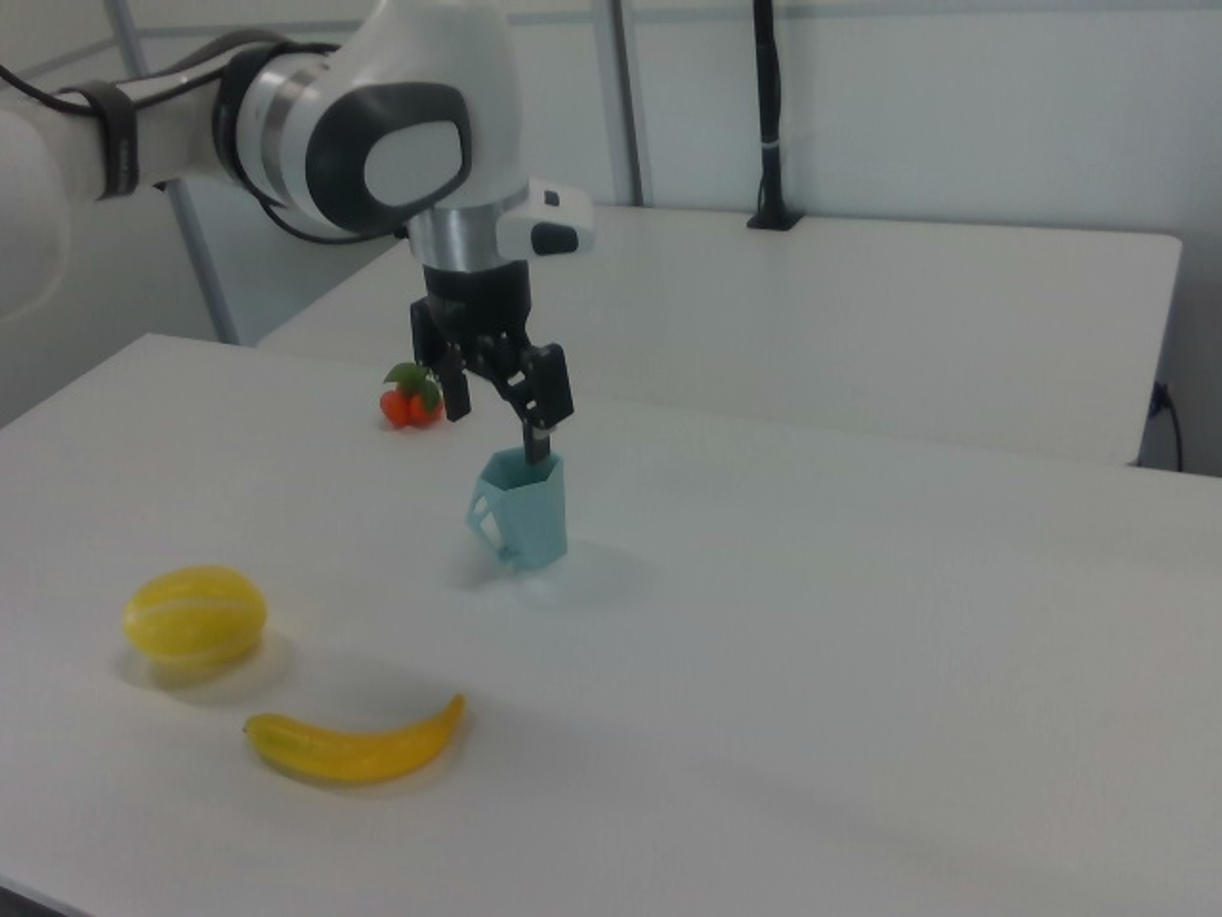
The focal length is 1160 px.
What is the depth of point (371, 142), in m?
0.659
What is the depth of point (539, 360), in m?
0.819
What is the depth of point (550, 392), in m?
0.832
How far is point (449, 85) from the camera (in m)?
0.698
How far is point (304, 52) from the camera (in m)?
0.703
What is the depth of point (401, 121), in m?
0.666
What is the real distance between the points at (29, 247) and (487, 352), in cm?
35.5
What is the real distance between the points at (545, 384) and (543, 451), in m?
0.069
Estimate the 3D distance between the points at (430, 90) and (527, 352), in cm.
20.6
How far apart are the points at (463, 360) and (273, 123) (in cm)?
25.3
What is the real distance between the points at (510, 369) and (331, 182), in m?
0.222
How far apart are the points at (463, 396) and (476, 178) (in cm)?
23.1
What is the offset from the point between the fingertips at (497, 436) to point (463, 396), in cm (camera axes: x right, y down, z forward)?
-2.9, -3.3, 1.6
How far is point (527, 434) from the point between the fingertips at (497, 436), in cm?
5.9
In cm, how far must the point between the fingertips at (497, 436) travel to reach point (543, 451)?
5.9
